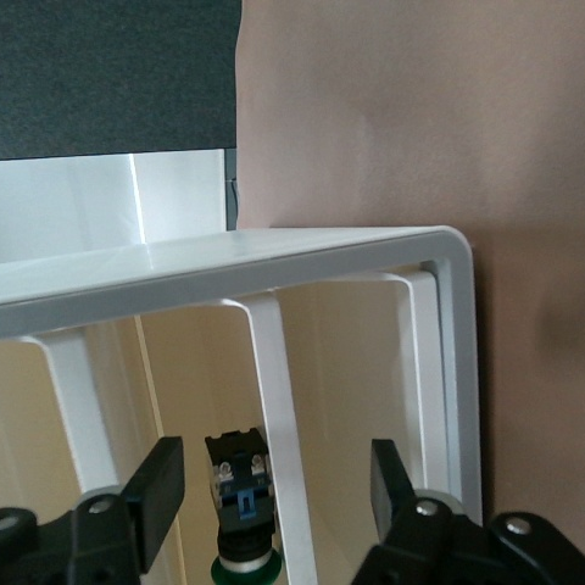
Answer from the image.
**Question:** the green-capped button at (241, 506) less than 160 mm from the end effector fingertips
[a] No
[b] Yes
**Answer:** [b] Yes

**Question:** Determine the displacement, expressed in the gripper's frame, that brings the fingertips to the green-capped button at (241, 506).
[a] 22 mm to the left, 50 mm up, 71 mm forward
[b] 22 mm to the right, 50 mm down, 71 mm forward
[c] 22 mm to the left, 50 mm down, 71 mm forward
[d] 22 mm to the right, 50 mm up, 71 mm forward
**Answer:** [c] 22 mm to the left, 50 mm down, 71 mm forward

